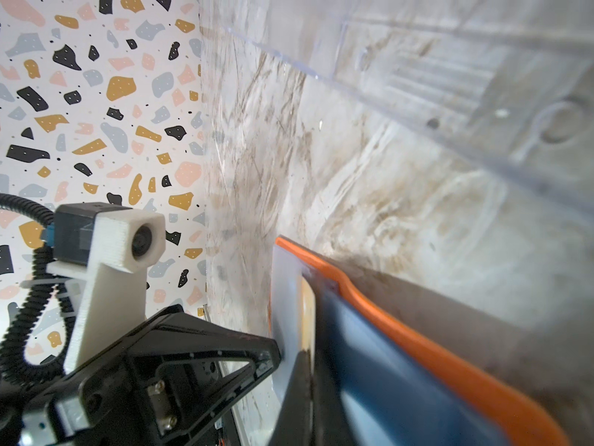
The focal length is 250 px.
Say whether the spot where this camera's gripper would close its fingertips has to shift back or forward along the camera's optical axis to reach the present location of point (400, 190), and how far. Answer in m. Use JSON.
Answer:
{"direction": "back", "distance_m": 0.020}

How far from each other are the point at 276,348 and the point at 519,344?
0.129m

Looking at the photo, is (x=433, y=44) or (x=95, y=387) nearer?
(x=433, y=44)

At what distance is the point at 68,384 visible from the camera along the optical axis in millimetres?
124

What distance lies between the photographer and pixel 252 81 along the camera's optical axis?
211 mm

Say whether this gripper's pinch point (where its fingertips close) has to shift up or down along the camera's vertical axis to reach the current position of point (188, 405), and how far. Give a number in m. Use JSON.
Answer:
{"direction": "down", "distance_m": 0.053}

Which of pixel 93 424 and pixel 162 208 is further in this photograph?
pixel 162 208

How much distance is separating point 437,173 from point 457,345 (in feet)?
0.135

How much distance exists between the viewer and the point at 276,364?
0.491ft

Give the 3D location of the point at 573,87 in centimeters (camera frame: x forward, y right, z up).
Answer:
(4.0, 4.8, 2.2)

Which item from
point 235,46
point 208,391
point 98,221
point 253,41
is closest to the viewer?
point 98,221

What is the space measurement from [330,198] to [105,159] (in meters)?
0.634

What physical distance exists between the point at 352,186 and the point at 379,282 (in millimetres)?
35

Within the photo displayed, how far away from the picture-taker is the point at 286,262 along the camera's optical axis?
0.484 feet

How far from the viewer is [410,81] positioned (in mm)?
70

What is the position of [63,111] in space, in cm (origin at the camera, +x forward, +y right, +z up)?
(53.3, -46.8, 21.0)

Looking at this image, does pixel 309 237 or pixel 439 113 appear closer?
pixel 439 113

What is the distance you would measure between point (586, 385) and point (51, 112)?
0.760m

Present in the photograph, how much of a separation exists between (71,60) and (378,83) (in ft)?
2.316

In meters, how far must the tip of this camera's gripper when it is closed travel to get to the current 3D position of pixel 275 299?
0.074

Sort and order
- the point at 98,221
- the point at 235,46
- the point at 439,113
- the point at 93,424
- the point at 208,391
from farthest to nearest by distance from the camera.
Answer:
1. the point at 235,46
2. the point at 208,391
3. the point at 98,221
4. the point at 93,424
5. the point at 439,113

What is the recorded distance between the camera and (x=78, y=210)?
143 millimetres

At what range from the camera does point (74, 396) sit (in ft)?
0.388

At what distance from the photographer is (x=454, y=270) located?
60 millimetres

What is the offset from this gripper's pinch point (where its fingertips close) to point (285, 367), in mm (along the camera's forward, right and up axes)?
(53, -11, -30)

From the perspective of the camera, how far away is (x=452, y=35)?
0.191ft

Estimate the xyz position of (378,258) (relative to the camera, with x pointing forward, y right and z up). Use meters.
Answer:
(0.084, 0.028, -0.012)
